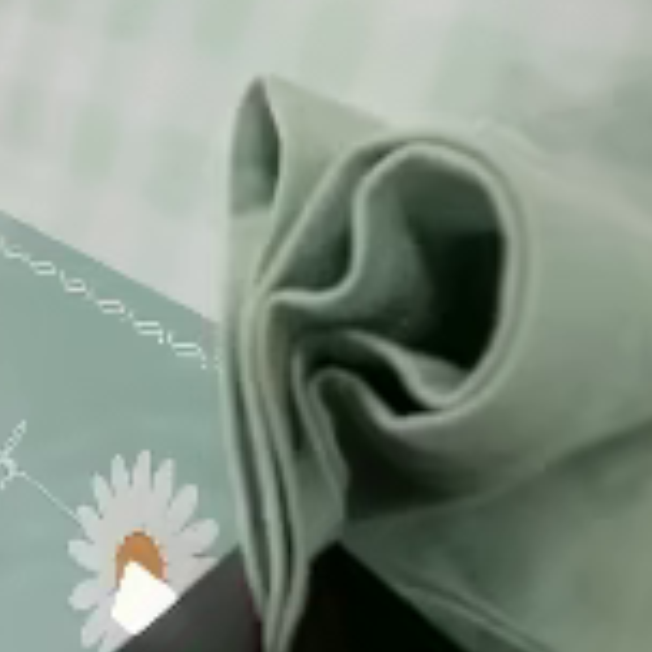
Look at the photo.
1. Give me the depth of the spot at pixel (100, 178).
Approx. 55.6 centimetres.
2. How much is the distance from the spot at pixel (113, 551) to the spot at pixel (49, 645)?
Approx. 8.1 centimetres.
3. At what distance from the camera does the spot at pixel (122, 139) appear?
Approx. 54.6 centimetres.
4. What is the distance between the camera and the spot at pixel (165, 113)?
Approx. 52.5 centimetres.
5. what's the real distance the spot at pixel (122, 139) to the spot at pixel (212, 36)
Approx. 8.1 centimetres.
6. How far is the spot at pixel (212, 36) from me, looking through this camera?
Approx. 50.6 centimetres.
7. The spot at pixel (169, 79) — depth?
Approx. 52.5 centimetres.
